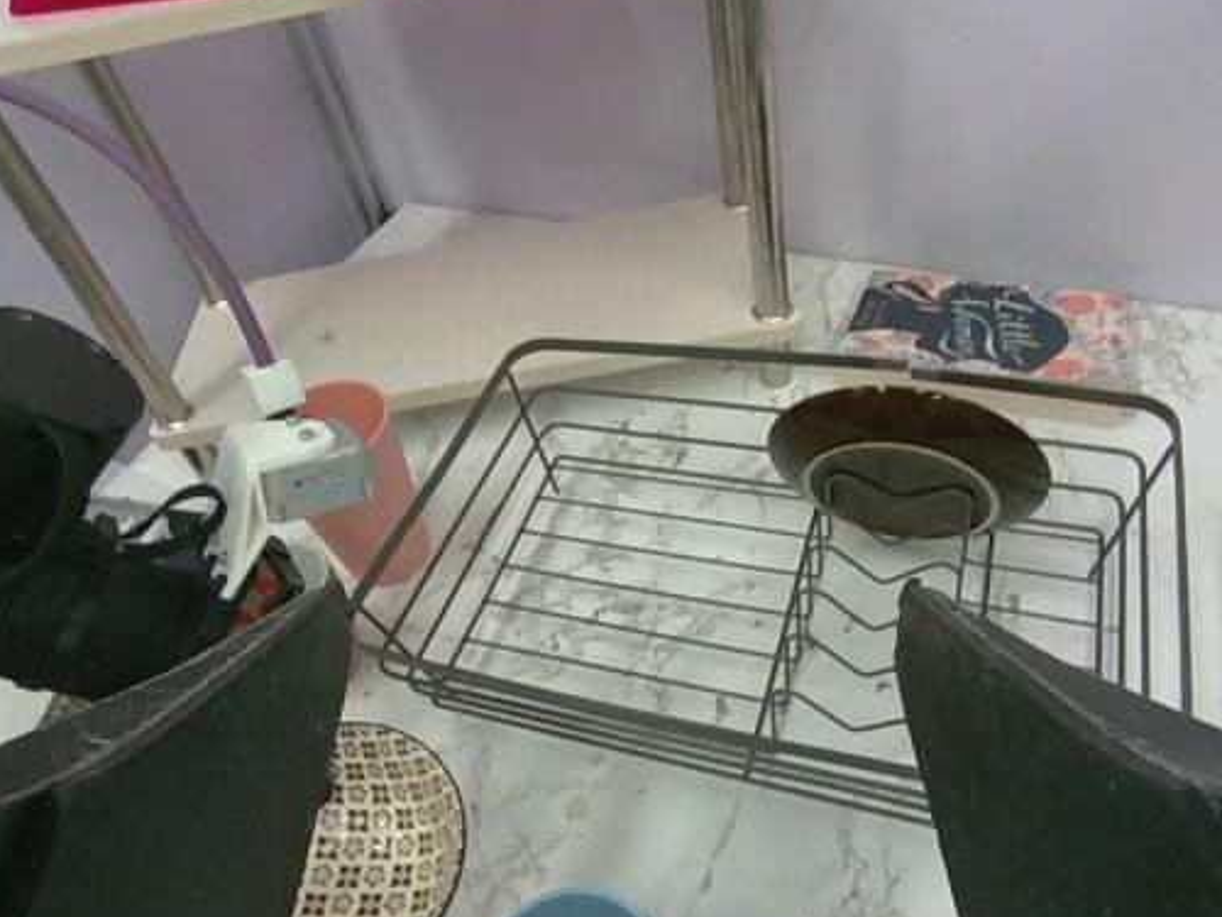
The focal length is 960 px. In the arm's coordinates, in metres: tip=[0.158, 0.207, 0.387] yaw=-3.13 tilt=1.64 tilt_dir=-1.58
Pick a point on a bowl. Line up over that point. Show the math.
Bowl: pixel (907, 463)
Where the gripper would land: below the image
Gap right in the image ≈ 0.109 m
Gap up in the image ≈ 0.277 m
Image right, in the arm's axes = (cos(yaw), sin(yaw)) = (cos(-3.13), sin(-3.13)) = (-1.000, -0.012)
Image up, in the arm's axes = (-sin(yaw), cos(yaw)) = (0.012, -1.000)
Move = gap right × image right + gap up × image up = 0.109 × (-1.000, -0.012) + 0.277 × (0.012, -1.000) = (-0.106, -0.278) m
New position = tip + move = (0.158, 0.207) + (-0.106, -0.278) = (0.052, -0.071) m
Distance to move = √((-0.106)² + (-0.278)²) = 0.298 m
Lined up to begin with (within 0.02 m)? 0.298 ≥ 0.02, so no
